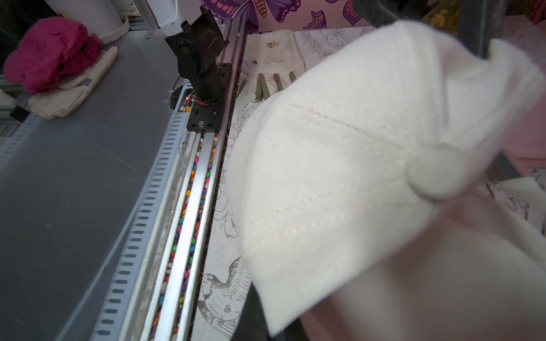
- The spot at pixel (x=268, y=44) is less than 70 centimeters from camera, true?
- yes
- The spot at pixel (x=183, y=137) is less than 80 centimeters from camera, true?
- yes
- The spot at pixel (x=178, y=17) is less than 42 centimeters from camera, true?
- yes
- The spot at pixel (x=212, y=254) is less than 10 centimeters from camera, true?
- no
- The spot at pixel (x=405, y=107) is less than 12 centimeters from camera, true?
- yes
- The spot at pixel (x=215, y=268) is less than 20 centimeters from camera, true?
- no
